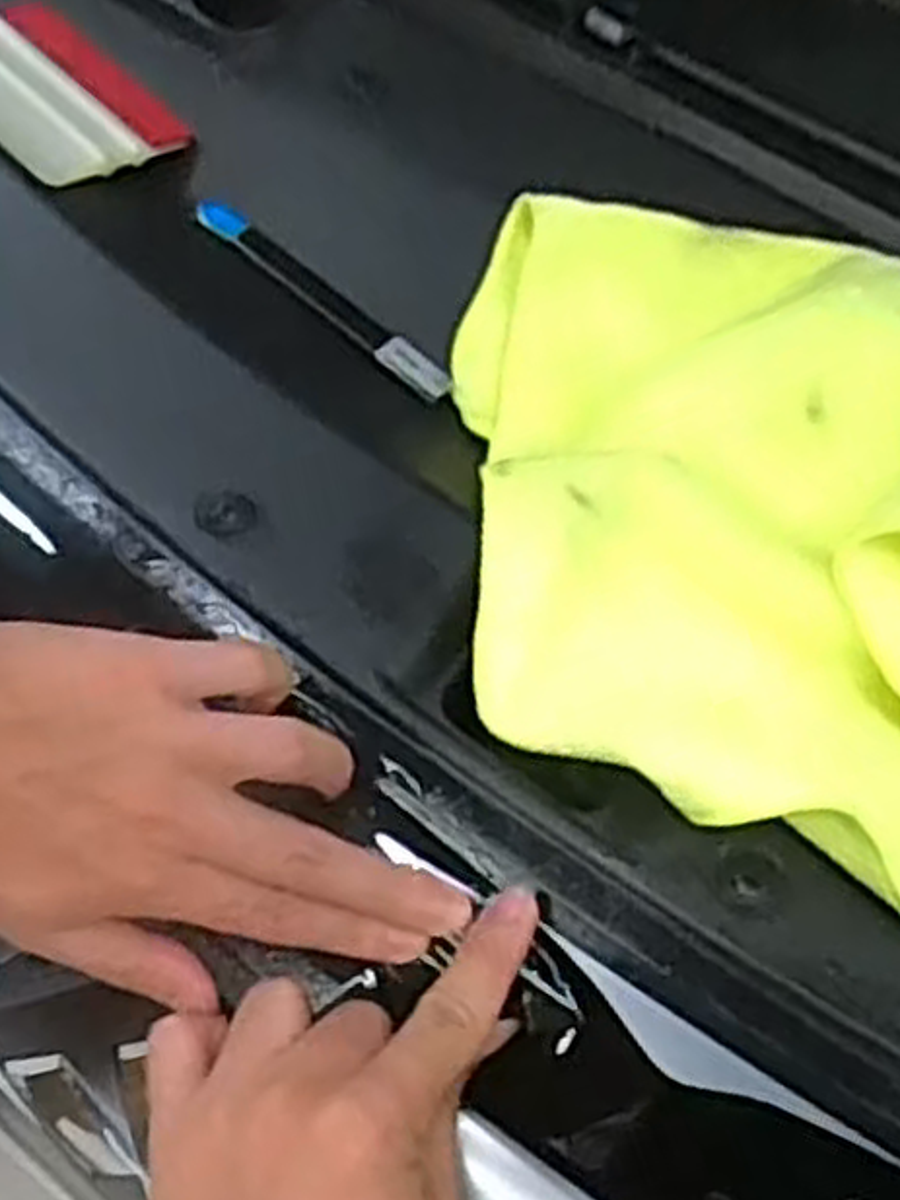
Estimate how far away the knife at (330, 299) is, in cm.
52.4
